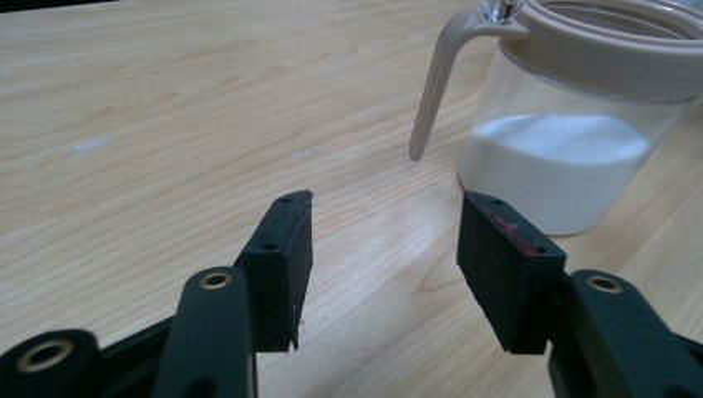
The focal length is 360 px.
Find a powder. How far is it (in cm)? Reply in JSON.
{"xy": [552, 161], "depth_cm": 15.2}
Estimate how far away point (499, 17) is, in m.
0.134
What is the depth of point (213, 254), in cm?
16.0
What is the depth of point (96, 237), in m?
0.163
